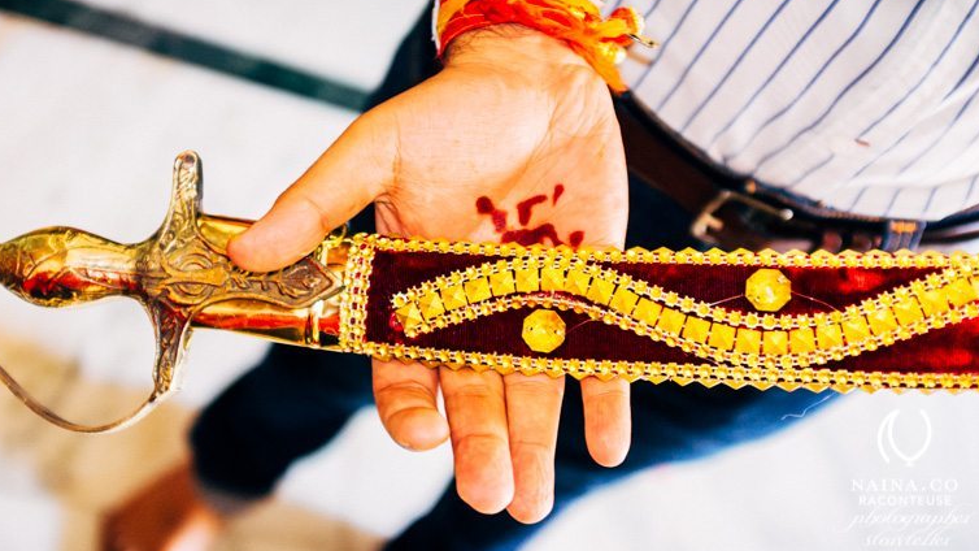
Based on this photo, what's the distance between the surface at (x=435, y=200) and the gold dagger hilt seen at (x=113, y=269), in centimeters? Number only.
13
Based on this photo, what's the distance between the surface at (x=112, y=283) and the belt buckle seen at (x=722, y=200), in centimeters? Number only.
25
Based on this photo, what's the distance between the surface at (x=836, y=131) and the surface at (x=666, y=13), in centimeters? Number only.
8
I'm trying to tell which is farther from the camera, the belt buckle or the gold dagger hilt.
belt buckle
